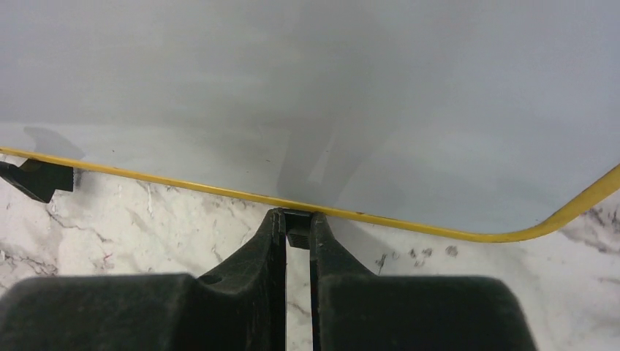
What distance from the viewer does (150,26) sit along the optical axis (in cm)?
9.9

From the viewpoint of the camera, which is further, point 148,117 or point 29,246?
point 29,246

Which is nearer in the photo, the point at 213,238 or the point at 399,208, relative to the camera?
the point at 399,208

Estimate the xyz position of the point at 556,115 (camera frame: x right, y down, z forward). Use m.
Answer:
(0.073, -0.018, 0.093)

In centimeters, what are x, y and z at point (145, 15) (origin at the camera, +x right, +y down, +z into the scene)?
(-5.1, -5.0, 9.6)

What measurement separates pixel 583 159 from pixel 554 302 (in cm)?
8.6

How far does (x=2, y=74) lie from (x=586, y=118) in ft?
0.709

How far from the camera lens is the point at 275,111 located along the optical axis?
11.6cm

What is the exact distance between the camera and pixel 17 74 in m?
0.130

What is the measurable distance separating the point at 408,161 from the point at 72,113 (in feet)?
0.491

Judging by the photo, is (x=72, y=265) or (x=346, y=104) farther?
(x=72, y=265)

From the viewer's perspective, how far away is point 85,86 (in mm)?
127

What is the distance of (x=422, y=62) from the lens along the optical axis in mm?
89

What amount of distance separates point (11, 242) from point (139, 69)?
0.200m

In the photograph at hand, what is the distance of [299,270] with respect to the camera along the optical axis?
0.080 meters

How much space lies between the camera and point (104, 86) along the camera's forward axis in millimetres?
125

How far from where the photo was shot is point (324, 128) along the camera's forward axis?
117 mm
